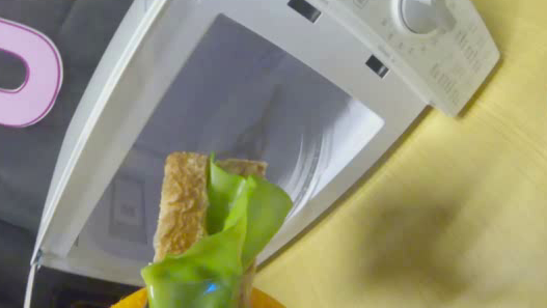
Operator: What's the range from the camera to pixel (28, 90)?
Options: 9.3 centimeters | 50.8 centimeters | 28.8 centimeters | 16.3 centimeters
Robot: 50.8 centimeters
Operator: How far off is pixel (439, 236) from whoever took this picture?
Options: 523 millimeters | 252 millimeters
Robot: 252 millimeters
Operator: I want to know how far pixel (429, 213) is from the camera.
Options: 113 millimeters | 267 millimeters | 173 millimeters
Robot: 267 millimeters
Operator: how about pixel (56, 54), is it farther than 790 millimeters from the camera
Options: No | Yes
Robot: No
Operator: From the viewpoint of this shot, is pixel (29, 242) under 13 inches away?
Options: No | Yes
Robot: No
